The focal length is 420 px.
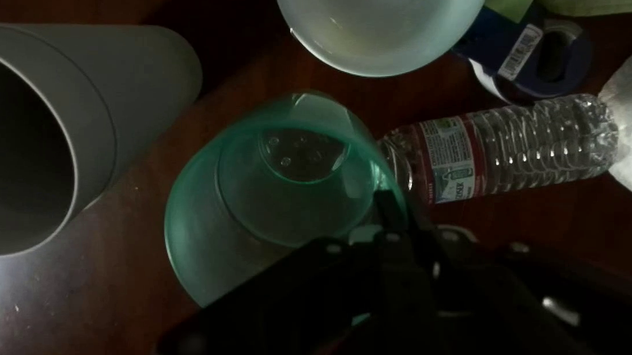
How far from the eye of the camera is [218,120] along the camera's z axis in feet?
1.17

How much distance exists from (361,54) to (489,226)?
0.21 meters

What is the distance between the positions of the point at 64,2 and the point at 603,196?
1.565 ft

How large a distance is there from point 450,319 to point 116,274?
15.93 inches

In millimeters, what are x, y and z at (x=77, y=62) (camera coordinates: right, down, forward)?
(-100, -48, 178)

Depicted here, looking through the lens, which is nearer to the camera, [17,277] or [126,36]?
[126,36]

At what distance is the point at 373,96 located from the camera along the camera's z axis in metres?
0.35

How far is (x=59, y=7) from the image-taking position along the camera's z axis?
32.7 centimetres

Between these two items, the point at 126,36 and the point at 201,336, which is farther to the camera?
the point at 126,36

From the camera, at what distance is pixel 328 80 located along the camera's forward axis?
1.122ft

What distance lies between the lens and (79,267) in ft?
1.39

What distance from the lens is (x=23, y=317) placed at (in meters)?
0.45

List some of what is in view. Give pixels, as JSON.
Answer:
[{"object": "cup", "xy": [279, 211]}]

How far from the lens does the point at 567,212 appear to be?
0.38 meters

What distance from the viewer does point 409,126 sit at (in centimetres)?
32.1

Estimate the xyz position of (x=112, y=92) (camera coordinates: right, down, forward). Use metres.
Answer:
(-0.092, -0.038, 0.193)

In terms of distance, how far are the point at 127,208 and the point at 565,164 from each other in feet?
1.21

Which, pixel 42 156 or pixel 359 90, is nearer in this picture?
pixel 42 156
